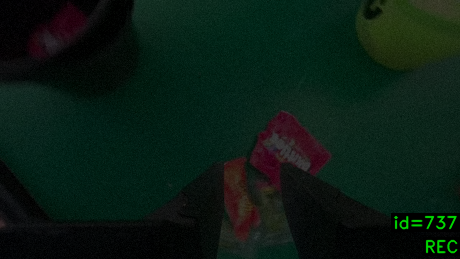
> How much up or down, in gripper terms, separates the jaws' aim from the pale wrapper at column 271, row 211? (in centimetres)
11.2 down
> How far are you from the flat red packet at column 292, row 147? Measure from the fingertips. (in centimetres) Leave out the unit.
15.8
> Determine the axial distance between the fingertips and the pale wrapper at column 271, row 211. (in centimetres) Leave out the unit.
11.1
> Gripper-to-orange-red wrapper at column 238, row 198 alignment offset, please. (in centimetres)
0.4 to the left; 8.8 down
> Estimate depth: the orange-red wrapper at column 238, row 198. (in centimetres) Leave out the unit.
23.6
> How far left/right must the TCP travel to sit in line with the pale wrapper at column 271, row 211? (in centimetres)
3.2 to the right
